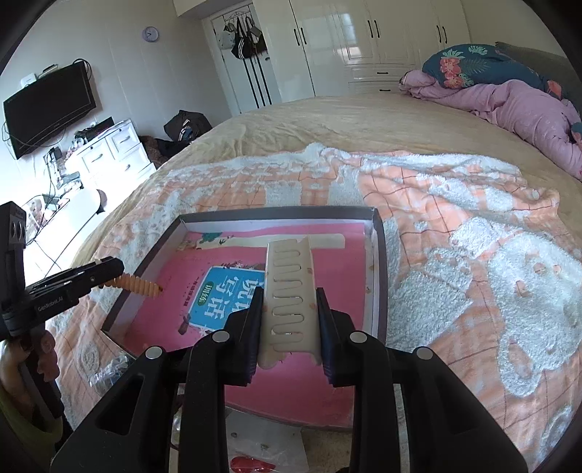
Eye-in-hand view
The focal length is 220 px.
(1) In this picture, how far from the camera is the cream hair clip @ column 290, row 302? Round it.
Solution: 4 inches from the camera.
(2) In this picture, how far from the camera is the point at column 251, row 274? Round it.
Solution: 10 inches from the camera.
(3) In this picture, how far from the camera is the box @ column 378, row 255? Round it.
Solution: 8 inches from the camera.
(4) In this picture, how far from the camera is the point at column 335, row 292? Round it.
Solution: 9 inches from the camera.
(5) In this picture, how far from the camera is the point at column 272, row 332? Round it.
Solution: 4 inches from the camera.
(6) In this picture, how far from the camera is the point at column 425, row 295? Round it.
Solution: 7 inches from the camera.
